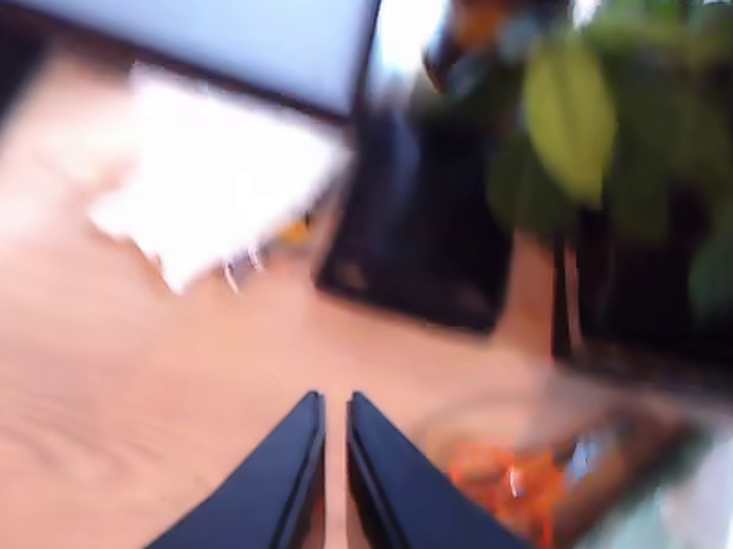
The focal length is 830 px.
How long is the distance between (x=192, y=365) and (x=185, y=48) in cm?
15.8

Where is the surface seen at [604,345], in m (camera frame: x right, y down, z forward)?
(0.111, 0.033, 0.398)

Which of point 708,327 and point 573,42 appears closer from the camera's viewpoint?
point 573,42

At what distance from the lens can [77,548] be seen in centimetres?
37.0

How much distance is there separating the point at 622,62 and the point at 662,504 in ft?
0.709

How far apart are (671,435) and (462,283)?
4.97 inches

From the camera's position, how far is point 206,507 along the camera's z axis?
3.68 inches

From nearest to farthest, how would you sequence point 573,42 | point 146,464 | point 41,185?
point 573,42 < point 146,464 < point 41,185

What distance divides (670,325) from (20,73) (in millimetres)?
366

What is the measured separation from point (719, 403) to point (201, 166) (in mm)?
288

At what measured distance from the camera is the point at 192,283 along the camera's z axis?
42.4 centimetres

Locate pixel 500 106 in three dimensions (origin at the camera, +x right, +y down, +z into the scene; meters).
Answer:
(0.065, -0.082, 0.407)

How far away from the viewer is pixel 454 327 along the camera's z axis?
432 millimetres

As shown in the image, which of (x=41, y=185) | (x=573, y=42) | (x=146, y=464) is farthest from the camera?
(x=41, y=185)

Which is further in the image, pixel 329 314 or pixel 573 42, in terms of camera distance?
pixel 329 314

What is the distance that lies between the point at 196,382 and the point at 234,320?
37mm

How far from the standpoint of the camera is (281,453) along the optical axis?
108 mm

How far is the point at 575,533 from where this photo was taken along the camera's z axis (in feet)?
1.284

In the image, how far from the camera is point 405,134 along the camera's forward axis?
17.90 inches

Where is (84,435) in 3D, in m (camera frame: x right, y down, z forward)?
(-0.133, 0.076, 0.389)

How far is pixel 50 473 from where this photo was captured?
0.380 metres

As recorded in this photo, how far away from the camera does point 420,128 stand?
45.4 cm
